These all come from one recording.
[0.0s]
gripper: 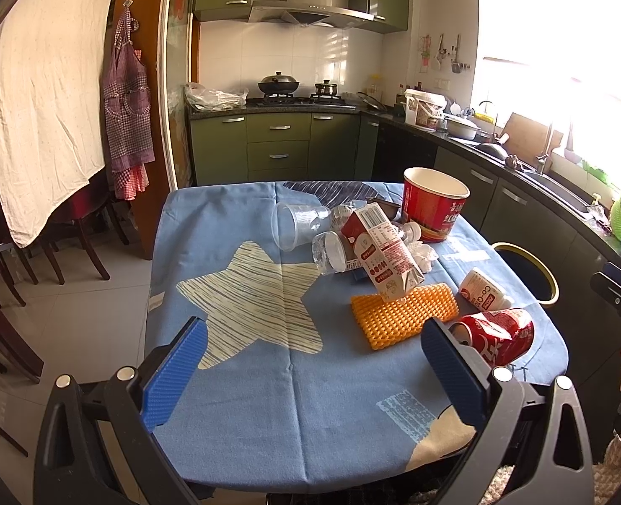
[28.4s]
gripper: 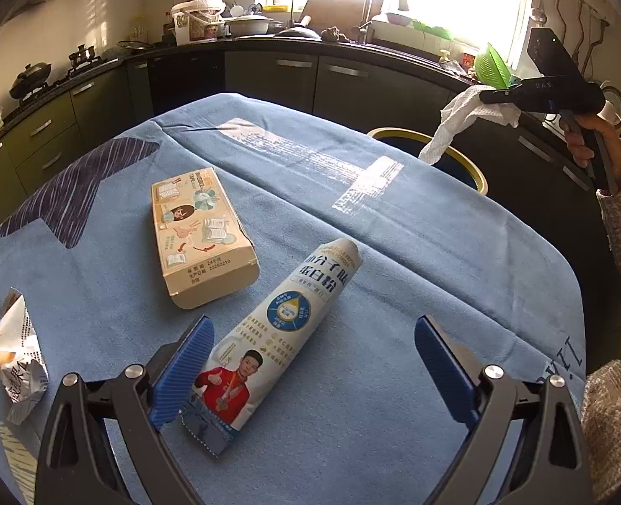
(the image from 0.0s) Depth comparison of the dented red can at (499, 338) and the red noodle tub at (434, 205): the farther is the red noodle tub.
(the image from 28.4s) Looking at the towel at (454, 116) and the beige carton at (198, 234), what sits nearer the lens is the beige carton.
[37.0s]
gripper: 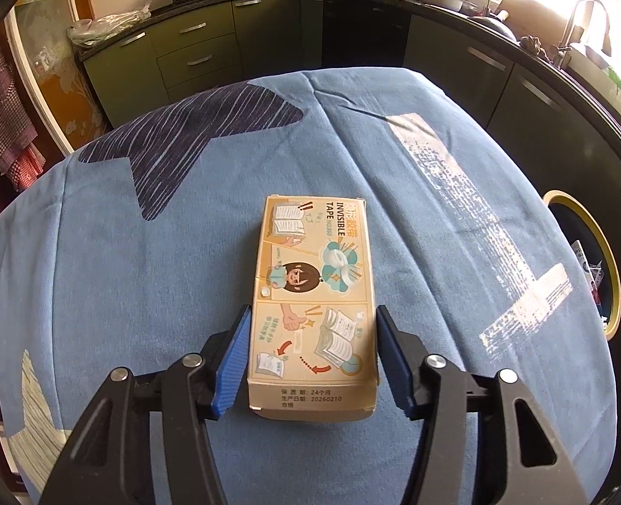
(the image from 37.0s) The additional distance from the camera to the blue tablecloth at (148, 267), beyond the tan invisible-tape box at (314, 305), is 2 cm.
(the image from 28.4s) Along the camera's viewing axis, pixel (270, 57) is 67 cm out.
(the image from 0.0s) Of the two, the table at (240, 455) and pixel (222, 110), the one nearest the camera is the table at (240, 455).
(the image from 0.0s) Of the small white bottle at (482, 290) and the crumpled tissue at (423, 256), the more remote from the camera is the crumpled tissue.
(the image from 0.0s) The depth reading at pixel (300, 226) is 38 cm.
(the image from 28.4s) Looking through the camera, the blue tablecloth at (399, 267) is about 16 cm away.
